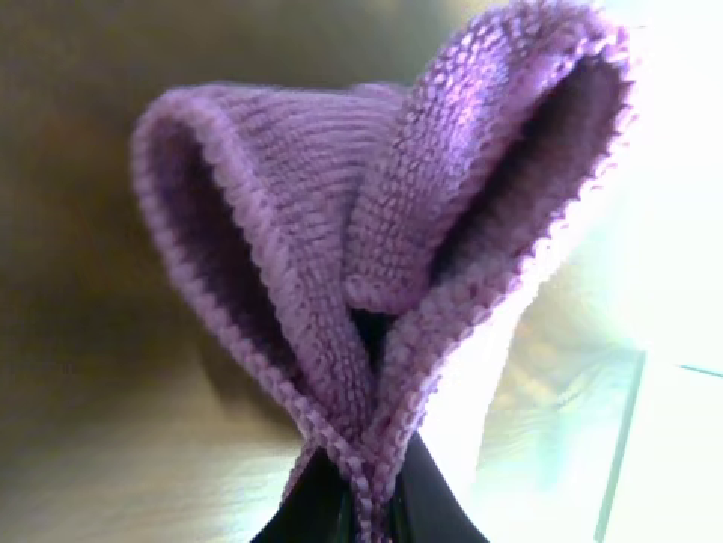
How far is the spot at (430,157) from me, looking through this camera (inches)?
3.3 in

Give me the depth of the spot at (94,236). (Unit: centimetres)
8.9 cm

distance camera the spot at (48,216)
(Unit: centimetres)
8.3 cm

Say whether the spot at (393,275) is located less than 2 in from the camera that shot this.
no

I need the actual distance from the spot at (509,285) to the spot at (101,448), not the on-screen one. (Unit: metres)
0.085 m

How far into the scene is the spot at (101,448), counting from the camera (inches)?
3.9 in

